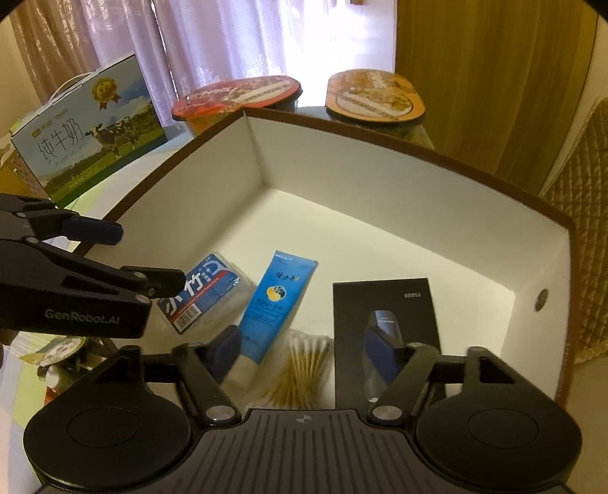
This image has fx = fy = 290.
Question: Does the blue tube surpass 9 centimeters in width? True or false?
Answer: false

Question: Compute the depth of the blue tube in camera coordinates. [cm] Use a full sentence.
Answer: The camera's distance to the blue tube comes out to 27 centimeters.

